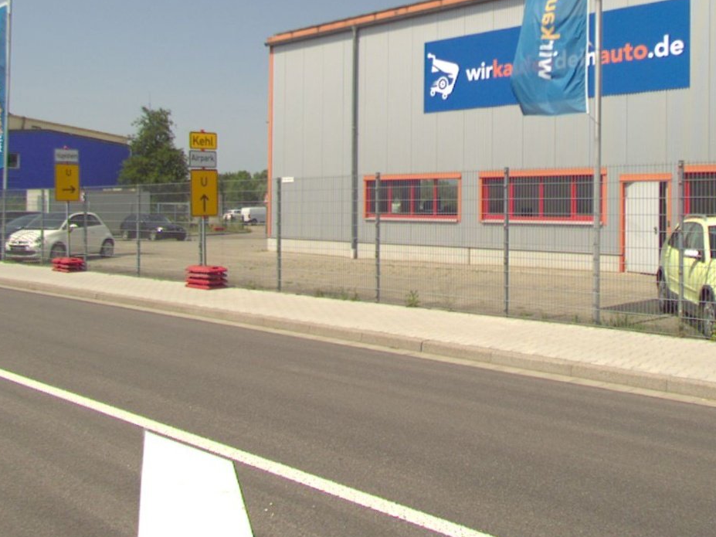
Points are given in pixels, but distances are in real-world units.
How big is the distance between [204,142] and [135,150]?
5056cm

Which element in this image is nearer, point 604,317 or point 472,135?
point 604,317

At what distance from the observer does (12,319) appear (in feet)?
38.8

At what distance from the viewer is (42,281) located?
17669 millimetres

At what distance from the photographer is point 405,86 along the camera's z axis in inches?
902

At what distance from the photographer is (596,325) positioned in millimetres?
10749

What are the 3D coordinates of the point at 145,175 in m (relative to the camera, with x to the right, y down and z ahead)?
(-16.97, -7.37, 62.88)

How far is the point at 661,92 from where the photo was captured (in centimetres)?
1725

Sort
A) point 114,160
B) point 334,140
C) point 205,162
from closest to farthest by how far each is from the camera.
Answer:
1. point 205,162
2. point 334,140
3. point 114,160

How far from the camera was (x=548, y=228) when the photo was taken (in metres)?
19.7

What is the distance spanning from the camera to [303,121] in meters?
26.4

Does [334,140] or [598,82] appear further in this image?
[334,140]

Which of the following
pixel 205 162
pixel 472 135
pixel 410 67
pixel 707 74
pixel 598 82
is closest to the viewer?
pixel 598 82

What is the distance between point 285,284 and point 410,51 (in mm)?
9215

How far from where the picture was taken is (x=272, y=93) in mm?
27436

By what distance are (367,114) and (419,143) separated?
7.93 feet

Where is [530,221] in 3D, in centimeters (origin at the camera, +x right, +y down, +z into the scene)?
(459, -121, 2013)

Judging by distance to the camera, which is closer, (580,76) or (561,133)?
(580,76)

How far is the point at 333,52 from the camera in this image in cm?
2519

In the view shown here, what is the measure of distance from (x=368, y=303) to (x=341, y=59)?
13913 millimetres

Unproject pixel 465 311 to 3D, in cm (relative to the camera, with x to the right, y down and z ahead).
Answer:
(170, 66, 1213)

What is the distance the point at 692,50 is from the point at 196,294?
1199cm

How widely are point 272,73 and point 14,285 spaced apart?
42.9ft
